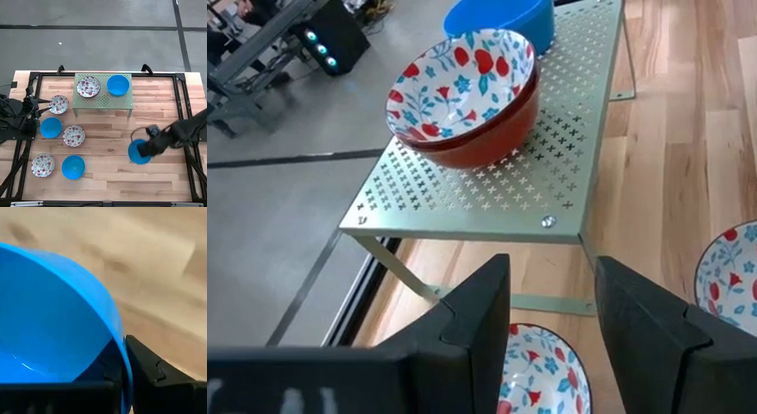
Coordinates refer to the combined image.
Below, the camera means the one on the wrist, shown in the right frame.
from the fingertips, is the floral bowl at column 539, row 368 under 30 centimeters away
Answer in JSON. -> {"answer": true}
